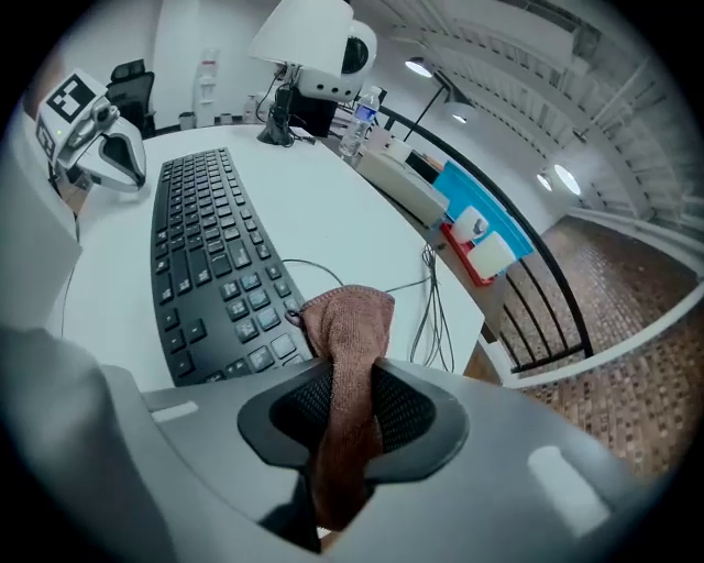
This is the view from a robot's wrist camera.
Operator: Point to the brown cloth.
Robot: (350, 330)
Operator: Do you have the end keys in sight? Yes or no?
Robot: Yes.
